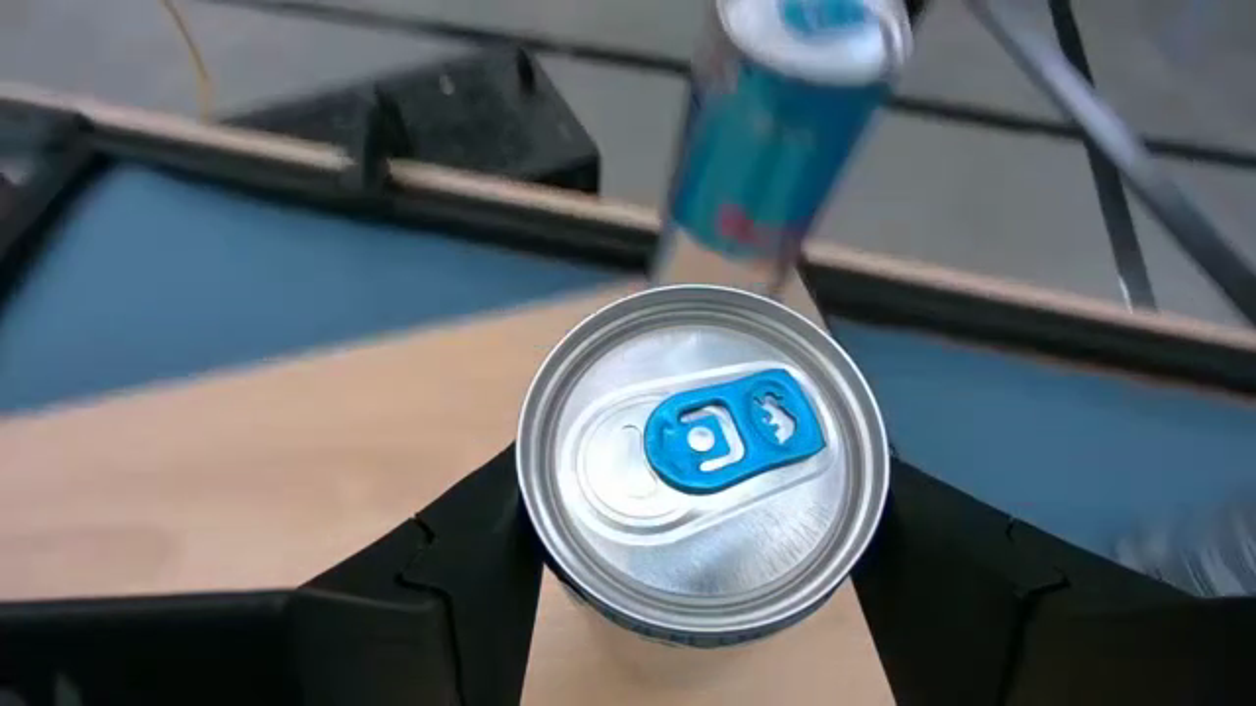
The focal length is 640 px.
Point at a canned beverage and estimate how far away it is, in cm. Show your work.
Pixel: (703, 453)
Opposite edges: (636, 294), (772, 633)
Apparent size = √((772 - 636)² + (633 - 294)²) = 365 px
Real size ≈ 4.8 cm
Distance from the camera = focal length · real size / apparent size = 640 · 4.8 / 365 = 8.4 cm
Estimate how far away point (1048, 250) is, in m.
1.519
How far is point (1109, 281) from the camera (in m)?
1.493
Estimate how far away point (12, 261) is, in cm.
28.3
